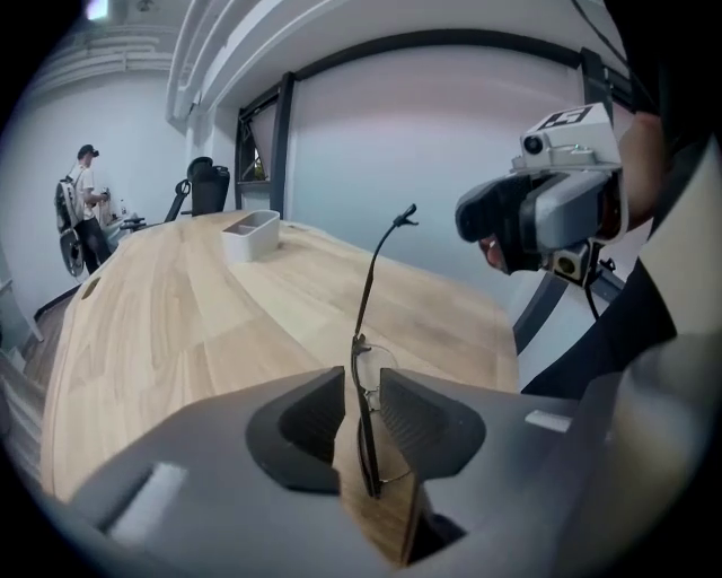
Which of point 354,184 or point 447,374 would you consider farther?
point 354,184

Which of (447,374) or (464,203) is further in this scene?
(447,374)

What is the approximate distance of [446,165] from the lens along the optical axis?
604mm

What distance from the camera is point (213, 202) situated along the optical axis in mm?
949

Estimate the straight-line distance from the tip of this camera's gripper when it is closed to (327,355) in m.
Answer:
0.08

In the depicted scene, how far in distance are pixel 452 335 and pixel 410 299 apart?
0.10m

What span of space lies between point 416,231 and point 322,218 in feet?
2.26

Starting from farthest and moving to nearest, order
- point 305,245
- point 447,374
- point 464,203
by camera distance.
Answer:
point 305,245 > point 447,374 > point 464,203

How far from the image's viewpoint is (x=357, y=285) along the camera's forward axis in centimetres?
31.3

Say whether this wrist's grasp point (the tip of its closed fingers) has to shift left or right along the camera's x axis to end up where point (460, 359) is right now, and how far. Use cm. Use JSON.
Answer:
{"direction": "right", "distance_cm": 12.0}

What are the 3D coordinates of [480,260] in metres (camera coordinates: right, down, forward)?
(0.541, -0.118, 0.667)

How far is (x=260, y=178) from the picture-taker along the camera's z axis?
1692 mm

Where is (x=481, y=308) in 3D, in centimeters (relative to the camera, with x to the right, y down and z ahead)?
(24.2, 4.5, 29.5)

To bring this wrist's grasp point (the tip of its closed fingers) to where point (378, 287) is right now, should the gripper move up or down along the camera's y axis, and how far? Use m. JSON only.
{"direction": "up", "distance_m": 0.052}

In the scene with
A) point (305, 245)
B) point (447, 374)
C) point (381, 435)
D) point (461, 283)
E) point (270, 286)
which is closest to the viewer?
point (381, 435)

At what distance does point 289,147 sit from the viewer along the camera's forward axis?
1.10 meters

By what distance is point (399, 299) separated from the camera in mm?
290

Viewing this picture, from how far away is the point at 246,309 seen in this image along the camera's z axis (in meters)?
0.21

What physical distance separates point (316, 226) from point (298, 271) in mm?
1000

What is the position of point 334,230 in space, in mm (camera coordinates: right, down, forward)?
(-172, -380, 1123)

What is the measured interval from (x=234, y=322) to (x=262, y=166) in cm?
217.9

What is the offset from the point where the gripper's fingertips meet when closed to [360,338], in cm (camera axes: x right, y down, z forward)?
(-0.7, 1.0, 9.2)

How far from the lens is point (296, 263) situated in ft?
1.17

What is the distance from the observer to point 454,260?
29.21 inches

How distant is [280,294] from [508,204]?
0.983 ft

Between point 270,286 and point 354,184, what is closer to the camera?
point 270,286

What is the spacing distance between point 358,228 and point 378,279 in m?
0.74
